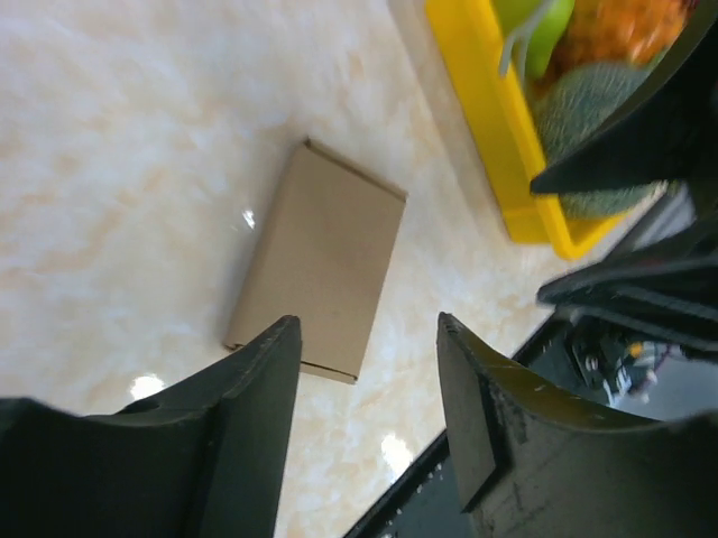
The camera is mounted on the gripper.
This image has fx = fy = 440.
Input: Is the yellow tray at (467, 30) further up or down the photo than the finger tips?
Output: Up
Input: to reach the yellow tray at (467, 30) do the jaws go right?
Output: Yes
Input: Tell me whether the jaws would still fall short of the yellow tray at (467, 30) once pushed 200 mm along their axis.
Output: Yes
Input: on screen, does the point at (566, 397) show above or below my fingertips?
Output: Below
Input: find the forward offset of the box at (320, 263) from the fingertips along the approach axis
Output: 9.2 cm
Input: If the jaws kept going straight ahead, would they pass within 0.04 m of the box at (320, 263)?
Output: No
